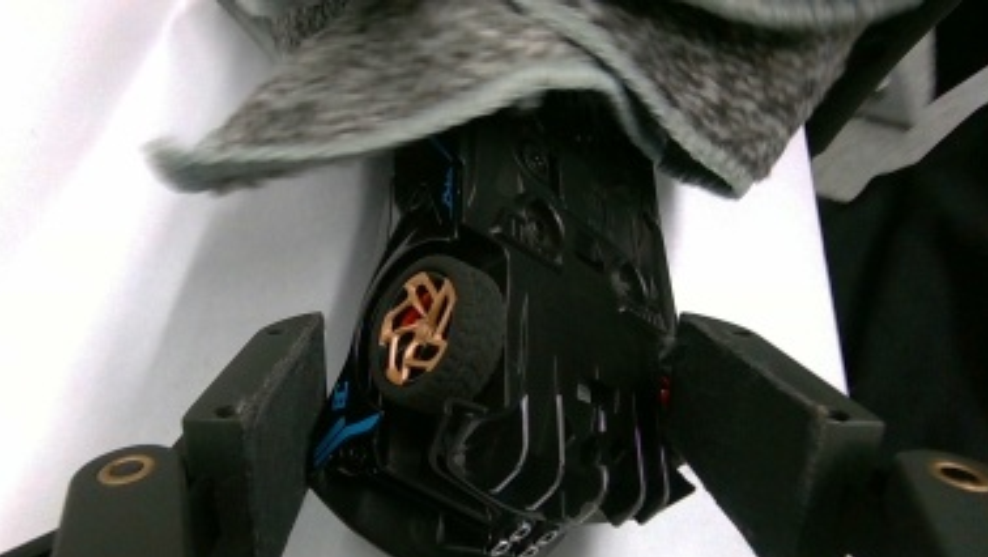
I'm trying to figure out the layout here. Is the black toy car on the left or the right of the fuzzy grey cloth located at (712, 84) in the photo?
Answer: left
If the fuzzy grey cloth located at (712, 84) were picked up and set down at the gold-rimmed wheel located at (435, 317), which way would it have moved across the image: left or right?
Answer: left
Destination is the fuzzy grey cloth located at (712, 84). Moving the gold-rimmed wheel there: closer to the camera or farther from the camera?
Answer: farther
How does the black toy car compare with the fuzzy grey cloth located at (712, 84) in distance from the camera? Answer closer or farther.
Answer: closer
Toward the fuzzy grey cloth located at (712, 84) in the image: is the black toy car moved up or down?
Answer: up
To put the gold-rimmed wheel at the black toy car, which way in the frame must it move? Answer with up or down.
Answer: down
